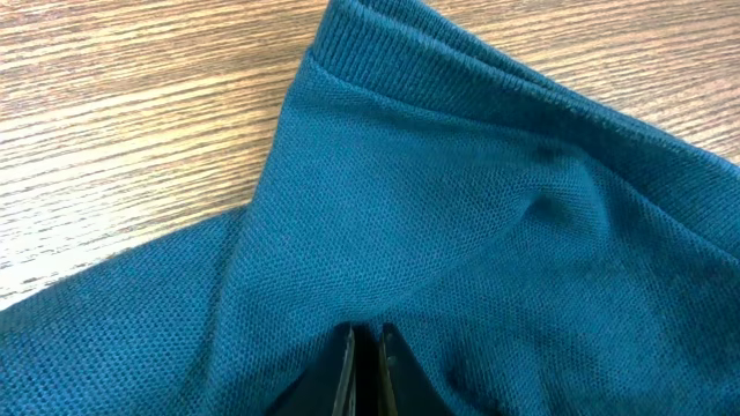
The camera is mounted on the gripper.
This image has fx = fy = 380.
(1) Which of these is closer to the viewer: the point at (682,50) or the point at (121,82)?
A: the point at (121,82) B: the point at (682,50)
Solution: A: the point at (121,82)
(2) Distance, the point at (604,351) to the point at (565,134)?
A: 3.9 centimeters B: 6.2 centimeters C: 10.0 centimeters
Solution: B: 6.2 centimeters
(3) From where this photo was taken, how far away is the point at (414,155)?
A: 6.9 centimeters B: 10.6 centimeters
Solution: B: 10.6 centimeters
